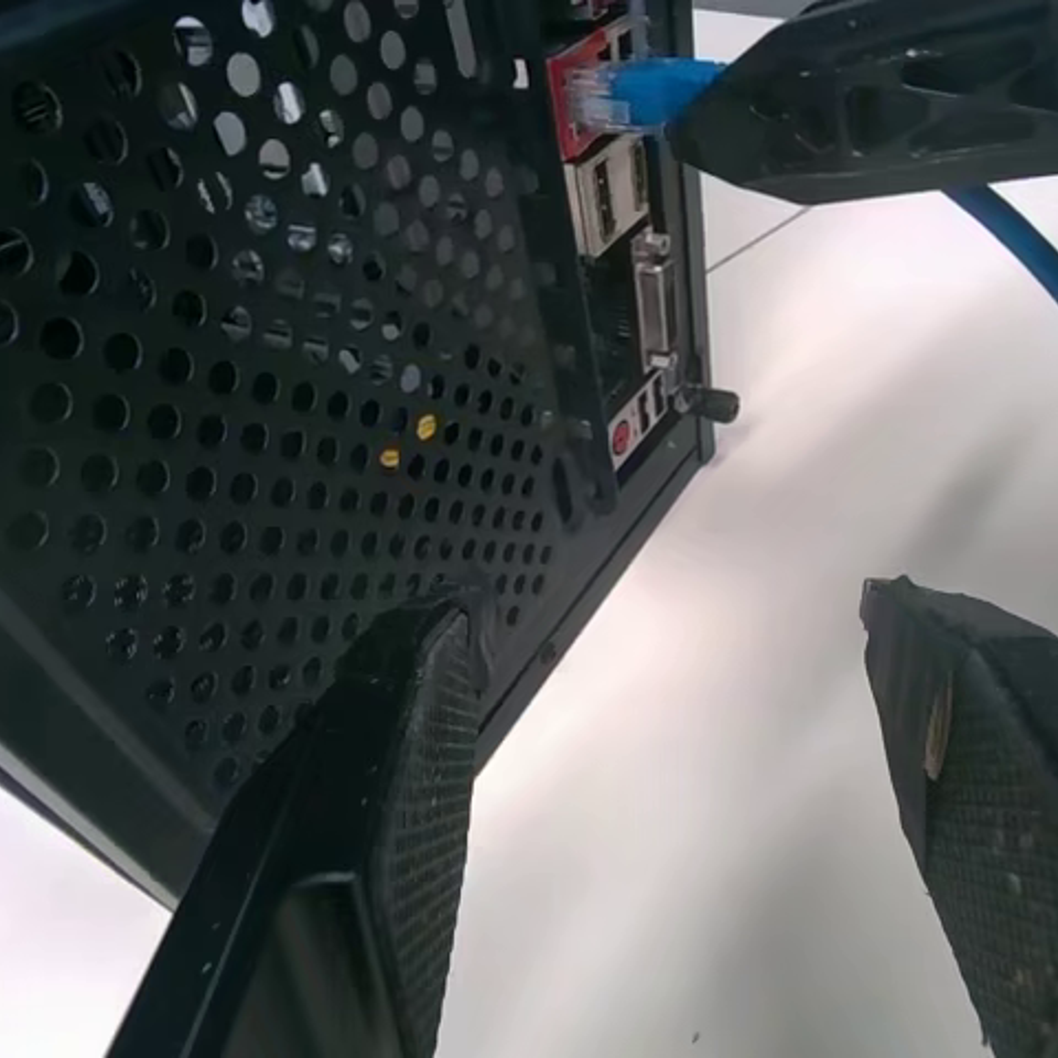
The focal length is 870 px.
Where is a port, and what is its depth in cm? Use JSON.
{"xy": [605, 203], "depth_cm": 18.7}
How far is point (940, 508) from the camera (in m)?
0.247
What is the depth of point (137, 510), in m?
0.111
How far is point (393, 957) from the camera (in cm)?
6.5
